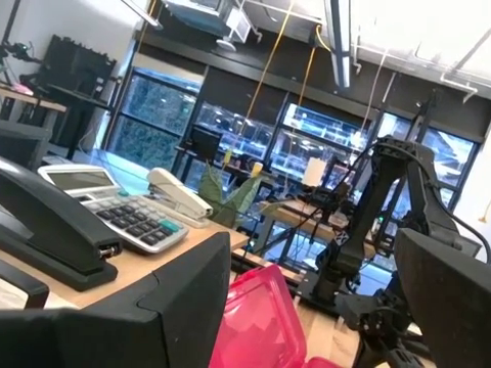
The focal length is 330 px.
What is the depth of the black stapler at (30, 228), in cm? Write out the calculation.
True size: about 5.9 cm
Endpoints: (16, 256), (54, 186)
Size in pixels = sqrt((54 - 16)^2 + (256 - 186)^2) = 80 px
Distance from the camera = focal length * true size / size in pixels = 330 * 5.9 / 80 = 24.3 cm
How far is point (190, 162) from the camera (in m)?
3.651
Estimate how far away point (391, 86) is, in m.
4.018
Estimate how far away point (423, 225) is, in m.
0.490
